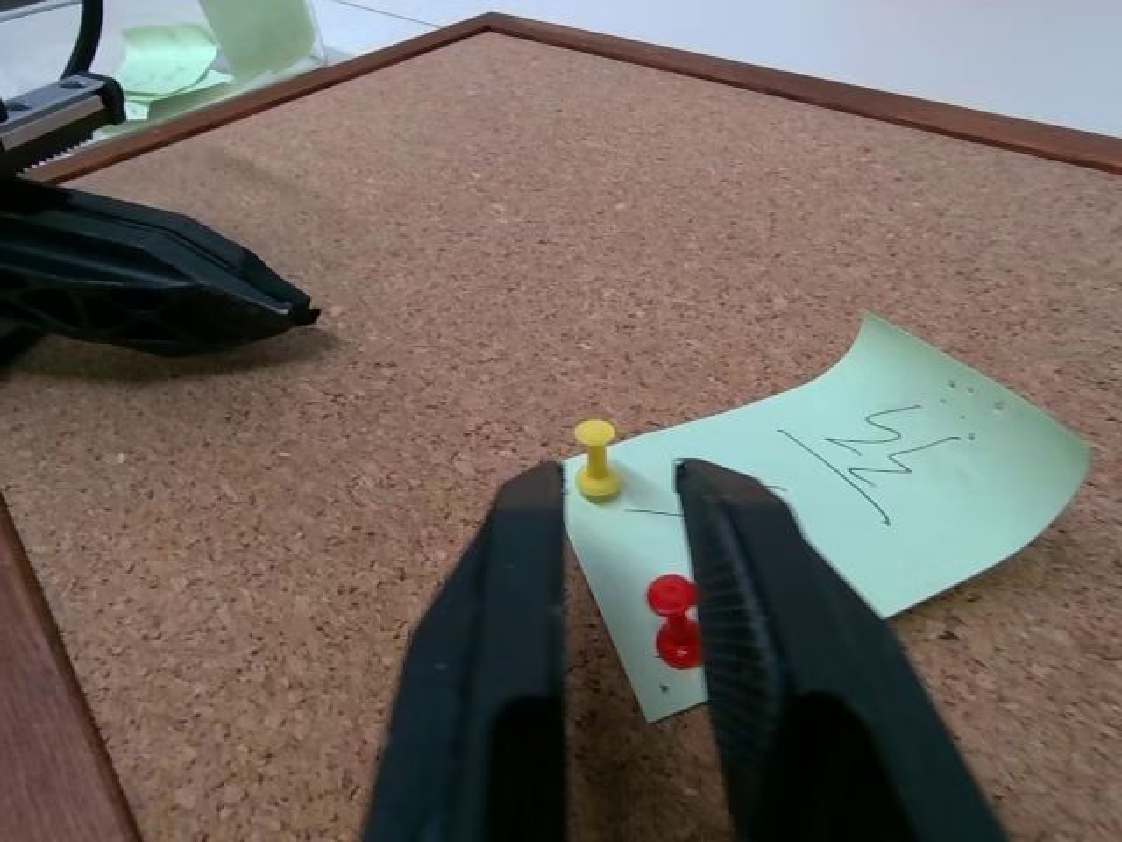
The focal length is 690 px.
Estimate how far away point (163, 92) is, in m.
0.33
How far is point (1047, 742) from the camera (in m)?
0.09
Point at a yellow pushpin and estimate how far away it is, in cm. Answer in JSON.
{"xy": [598, 460], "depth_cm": 11.6}
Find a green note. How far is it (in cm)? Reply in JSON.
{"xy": [879, 476], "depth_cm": 11.7}
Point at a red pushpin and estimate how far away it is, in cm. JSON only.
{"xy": [672, 618], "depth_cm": 9.9}
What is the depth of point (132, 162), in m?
0.26
